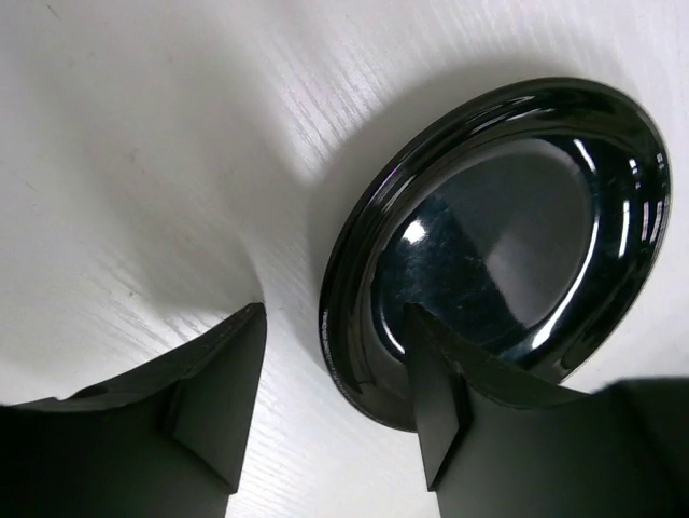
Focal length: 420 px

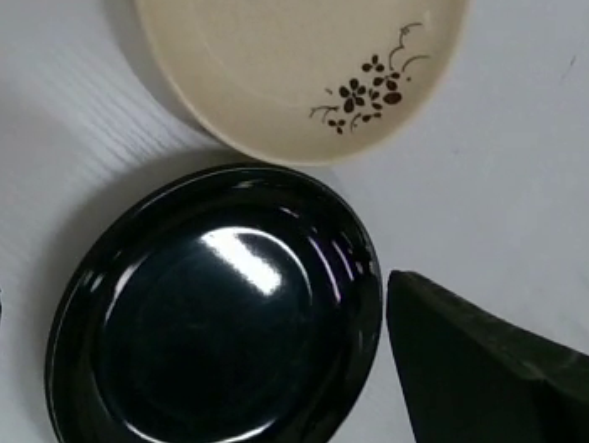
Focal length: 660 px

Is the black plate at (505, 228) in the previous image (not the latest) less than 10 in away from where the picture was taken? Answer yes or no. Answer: Yes
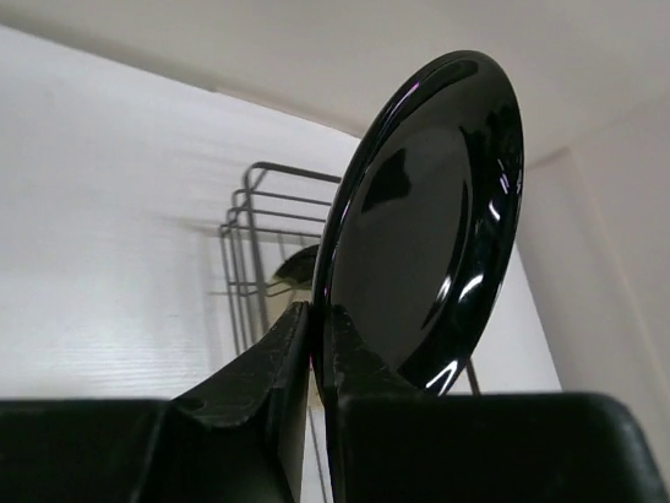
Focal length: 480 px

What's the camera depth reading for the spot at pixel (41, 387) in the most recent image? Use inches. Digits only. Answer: 13.7
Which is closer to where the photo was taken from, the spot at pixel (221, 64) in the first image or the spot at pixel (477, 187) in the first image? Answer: spot at pixel (221, 64) in the first image
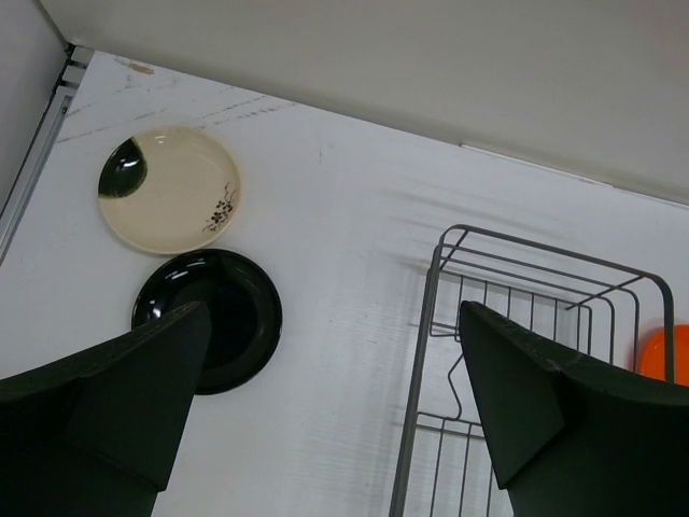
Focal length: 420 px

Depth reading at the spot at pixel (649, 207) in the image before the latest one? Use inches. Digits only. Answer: 32.2
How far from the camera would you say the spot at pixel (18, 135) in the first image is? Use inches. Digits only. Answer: 4.0
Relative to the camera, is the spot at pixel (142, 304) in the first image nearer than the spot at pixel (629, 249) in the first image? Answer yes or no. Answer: Yes
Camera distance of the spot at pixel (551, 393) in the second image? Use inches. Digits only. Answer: 3.3
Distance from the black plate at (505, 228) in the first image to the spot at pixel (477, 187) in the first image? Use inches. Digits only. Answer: 0.9
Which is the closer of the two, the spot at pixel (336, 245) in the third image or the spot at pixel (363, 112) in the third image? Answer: spot at pixel (336, 245) in the third image
